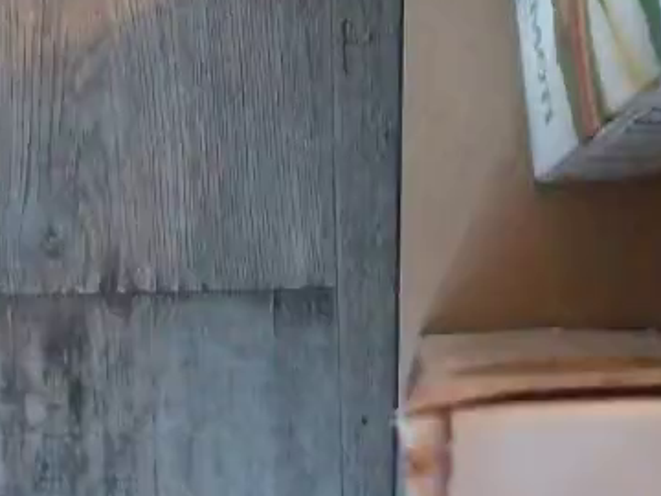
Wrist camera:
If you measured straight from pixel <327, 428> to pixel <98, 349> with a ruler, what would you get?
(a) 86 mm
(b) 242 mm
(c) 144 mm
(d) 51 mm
(a)
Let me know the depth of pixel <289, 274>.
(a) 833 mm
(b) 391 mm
(b)
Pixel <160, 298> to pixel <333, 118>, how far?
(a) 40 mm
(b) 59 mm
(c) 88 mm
(c)
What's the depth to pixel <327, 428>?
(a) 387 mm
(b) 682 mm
(a)
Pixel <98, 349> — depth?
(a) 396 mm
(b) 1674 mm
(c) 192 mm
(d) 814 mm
(a)
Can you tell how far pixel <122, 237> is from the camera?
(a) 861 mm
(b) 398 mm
(b)
